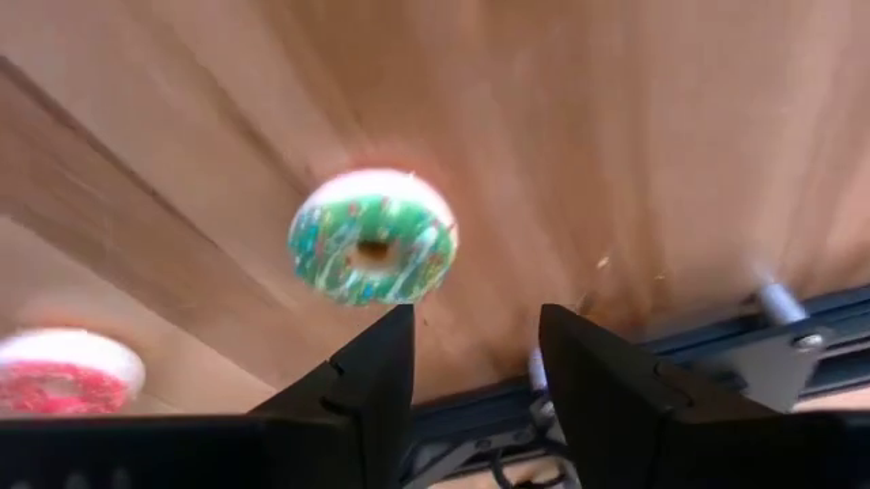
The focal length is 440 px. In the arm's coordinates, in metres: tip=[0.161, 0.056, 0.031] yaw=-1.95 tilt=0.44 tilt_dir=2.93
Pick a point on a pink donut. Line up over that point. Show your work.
Pink donut: pixel (68, 370)
Where the gripper would land: (465, 201)
Error right in the image ≈ -0.153 m
Error up in the image ≈ -0.063 m
Image right, in the arm's axes = (cos(yaw), sin(yaw)) = (cos(-1.95), sin(-1.95)) = (-0.370, -0.929)
Image up, in the arm's axes = (-sin(yaw), cos(yaw)) = (0.929, -0.370)
Move = error right × image right + error up × image up = -0.153 × (-0.370, -0.929) + (-0.063) × (0.929, -0.370) = (-0.002, 0.165) m
Target = tip + move = (0.161, 0.056) + (-0.002, 0.165) = (0.159, 0.221) m
Length of the move = √((-0.002)² + 0.165²) = 0.165 m
Lined up to begin with (within 0.02 m)? 0.165 ≥ 0.02, so no
